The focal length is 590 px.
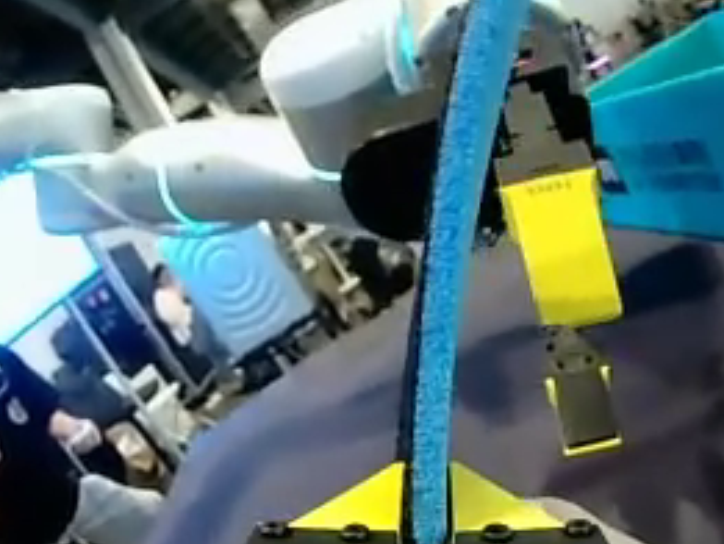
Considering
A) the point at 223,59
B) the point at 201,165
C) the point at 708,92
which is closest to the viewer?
the point at 708,92

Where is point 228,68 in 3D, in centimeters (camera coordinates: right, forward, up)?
(-194.0, 780.7, 285.8)

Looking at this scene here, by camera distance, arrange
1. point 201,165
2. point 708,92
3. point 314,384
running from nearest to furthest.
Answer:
point 708,92, point 201,165, point 314,384

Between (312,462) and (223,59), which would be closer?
(312,462)

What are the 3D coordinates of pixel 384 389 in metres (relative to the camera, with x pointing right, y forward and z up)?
(0.022, 0.599, -0.122)

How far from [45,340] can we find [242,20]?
5131 millimetres

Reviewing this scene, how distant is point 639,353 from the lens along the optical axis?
0.356 metres

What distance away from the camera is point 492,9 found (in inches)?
2.54

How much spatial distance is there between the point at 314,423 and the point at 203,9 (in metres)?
7.442

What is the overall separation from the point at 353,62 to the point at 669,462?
0.965 ft

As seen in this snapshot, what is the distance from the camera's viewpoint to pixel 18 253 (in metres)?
1.867

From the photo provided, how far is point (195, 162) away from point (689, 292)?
0.416 m

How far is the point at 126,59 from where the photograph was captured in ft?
19.622

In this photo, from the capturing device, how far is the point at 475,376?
19.44 inches

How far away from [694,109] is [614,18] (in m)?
7.383

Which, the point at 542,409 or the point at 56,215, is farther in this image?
the point at 56,215

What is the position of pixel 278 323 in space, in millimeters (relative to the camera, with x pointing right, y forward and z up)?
(-489, 3393, -300)

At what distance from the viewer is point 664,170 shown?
43.4 centimetres

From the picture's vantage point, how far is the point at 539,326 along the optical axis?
19.63 inches

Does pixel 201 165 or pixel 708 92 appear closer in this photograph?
pixel 708 92

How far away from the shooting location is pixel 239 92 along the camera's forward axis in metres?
8.044

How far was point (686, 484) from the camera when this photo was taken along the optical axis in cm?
23.1

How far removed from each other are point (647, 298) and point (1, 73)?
23.031 ft
